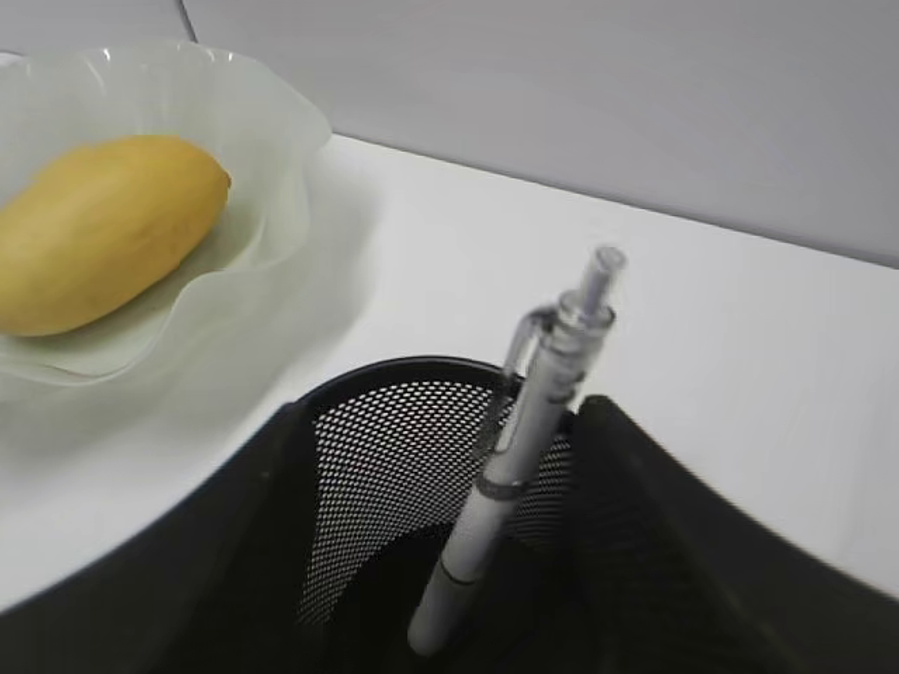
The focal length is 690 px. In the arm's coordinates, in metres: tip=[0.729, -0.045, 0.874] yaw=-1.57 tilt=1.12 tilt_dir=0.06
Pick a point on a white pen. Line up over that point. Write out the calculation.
White pen: at (523, 465)
Going straight down, the gripper lands at: (459, 518)
Error right in the image: about 0.014 m
Error up in the image: about 0.002 m
Image right, in the arm's axes = (cos(yaw), sin(yaw)) = (cos(-1.57), sin(-1.57)) = (0.001, -1.000)
Image up, in the arm's axes = (-sin(yaw), cos(yaw)) = (1.000, 0.001)
Move = error right * image right + error up * image up = 0.014 * (0.001, -1.000) + 0.002 * (1.000, 0.001) = (0.002, -0.014) m
New position = tip + move = (0.729, -0.045) + (0.002, -0.014) = (0.731, -0.059) m
Length of the move = sqrt(0.002^2 + (-0.014)^2) = 0.014 m
Lined up to begin with (within 0.02 m)? 0.014 < 0.02, so yes
